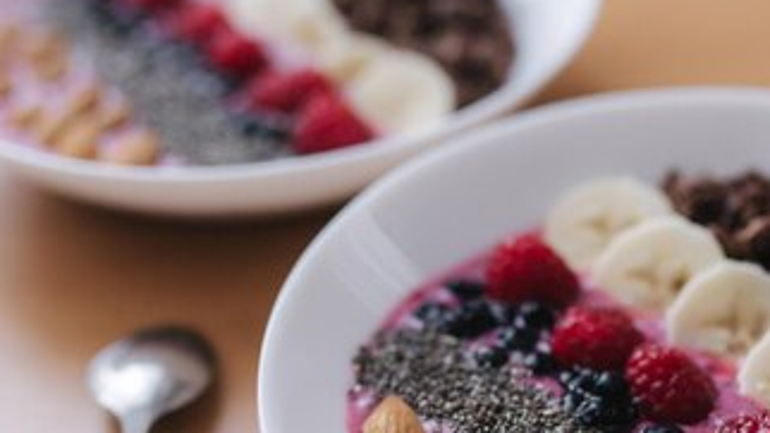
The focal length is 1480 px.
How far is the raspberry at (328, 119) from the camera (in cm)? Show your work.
Endpoints: (292, 133), (373, 133)
Actual span ~ 2.3 cm
Span in the image = 373 - 292 = 81 px
Depth = focal length * actual span / span in the image = 1480 * 2.3 / 81 = 42.0 cm
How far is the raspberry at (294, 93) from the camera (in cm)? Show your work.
Endpoints: (247, 94), (330, 85)
Actual span ~ 2.5 cm
Span in the image = sqrt((330 - 247)**2 + (94 - 85)**2) = 83 px
Depth = focal length * actual span / span in the image = 1480 * 2.5 / 83 = 44.6 cm
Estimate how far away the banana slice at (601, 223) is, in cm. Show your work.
Endpoints: (557, 253), (656, 187)
Actual span ~ 3.0 cm
Span in the image = sqrt((656 - 557)**2 + (253 - 187)**2) = 119 px
Depth = focal length * actual span / span in the image = 1480 * 3.0 / 119 = 37.3 cm
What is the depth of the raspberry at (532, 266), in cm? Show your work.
Endpoints: (483, 276), (577, 276)
Actual span ~ 2.2 cm
Span in the image = 577 - 483 = 94 px
Depth = focal length * actual span / span in the image = 1480 * 2.2 / 94 = 34.6 cm
